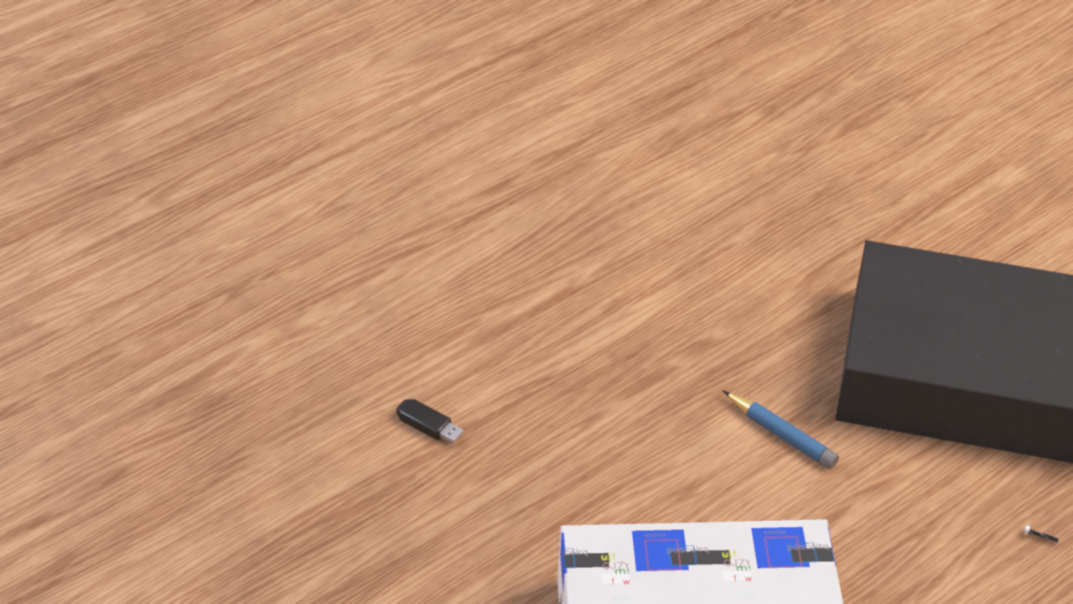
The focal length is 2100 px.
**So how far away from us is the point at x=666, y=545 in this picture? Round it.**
About 132 centimetres

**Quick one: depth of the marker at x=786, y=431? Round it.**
About 145 centimetres

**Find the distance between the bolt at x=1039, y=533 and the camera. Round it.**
About 140 centimetres

